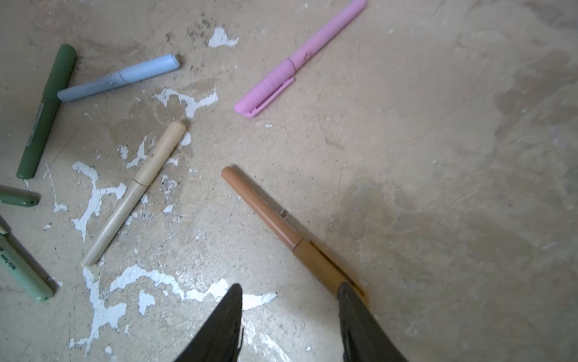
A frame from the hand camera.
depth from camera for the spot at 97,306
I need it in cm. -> The camera is 16.8 centimeters from the spot at 97,306.
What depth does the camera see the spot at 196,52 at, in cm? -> Roughly 19.7 centimeters from the viewpoint.
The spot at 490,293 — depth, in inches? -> The depth is 4.9 inches.
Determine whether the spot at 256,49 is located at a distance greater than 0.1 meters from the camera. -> Yes
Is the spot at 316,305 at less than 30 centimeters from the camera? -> Yes
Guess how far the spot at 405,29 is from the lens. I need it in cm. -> Its depth is about 16.4 centimeters.
